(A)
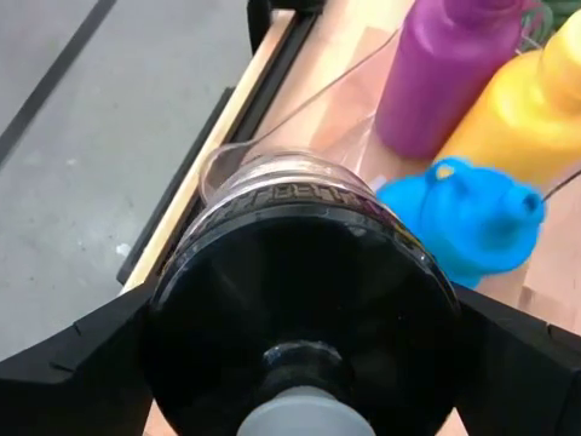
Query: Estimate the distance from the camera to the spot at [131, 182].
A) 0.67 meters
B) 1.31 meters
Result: B
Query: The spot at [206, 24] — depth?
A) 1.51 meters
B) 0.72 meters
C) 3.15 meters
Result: A
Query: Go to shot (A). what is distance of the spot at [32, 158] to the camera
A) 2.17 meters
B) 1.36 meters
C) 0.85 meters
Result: B
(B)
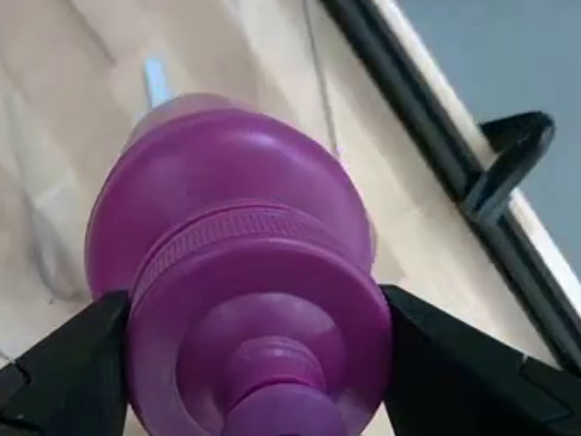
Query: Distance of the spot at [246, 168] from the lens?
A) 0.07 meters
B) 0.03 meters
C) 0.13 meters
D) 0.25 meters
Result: C
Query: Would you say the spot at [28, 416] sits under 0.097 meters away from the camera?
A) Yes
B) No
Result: A
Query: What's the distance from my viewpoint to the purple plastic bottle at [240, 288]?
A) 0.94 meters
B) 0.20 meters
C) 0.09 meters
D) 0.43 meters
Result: C
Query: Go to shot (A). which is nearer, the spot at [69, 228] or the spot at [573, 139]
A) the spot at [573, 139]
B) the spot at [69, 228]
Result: A
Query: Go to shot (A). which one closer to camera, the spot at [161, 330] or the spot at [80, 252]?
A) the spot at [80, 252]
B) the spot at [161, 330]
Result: B
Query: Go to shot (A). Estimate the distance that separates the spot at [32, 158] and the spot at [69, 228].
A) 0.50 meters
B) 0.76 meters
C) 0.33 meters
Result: C
